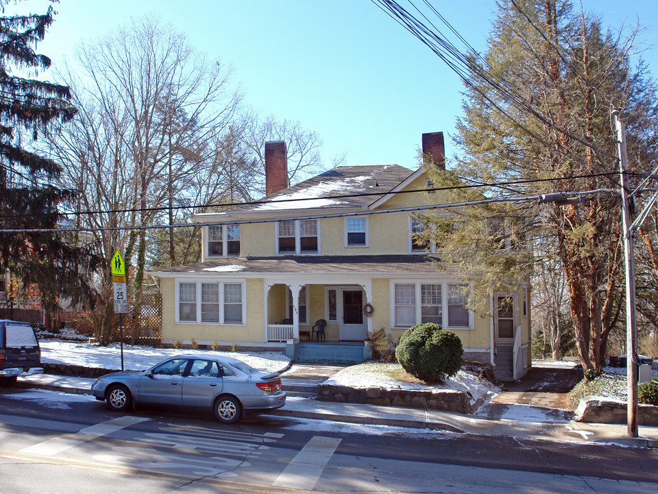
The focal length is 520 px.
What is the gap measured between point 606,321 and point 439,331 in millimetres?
6586

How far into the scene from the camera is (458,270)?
1655cm

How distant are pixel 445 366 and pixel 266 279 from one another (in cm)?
856

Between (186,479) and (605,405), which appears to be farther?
(605,405)

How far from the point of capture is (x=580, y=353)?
15.9m

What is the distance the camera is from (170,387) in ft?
37.4

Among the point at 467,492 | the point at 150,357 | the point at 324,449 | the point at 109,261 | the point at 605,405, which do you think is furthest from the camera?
the point at 109,261

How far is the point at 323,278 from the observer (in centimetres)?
1933

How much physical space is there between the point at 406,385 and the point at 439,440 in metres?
3.19

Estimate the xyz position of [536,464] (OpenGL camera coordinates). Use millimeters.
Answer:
(3566, -3733, -9011)

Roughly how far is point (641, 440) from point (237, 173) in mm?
30299

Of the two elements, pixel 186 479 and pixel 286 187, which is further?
pixel 286 187

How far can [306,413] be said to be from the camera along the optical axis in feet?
39.5

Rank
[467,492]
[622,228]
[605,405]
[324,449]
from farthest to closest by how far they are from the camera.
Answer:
[622,228] > [605,405] > [324,449] > [467,492]

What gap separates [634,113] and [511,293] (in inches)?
269

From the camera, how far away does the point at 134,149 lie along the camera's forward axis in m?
26.5

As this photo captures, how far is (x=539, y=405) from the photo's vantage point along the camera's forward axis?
47.2ft

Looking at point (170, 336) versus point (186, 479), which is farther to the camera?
point (170, 336)

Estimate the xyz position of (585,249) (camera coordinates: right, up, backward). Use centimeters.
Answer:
(672, -6, -1372)

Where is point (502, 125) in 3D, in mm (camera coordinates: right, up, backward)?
(5071, 3532, -15285)

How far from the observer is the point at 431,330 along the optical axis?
14.3 metres

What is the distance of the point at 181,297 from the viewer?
2134 cm

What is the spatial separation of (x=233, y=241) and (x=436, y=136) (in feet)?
33.0
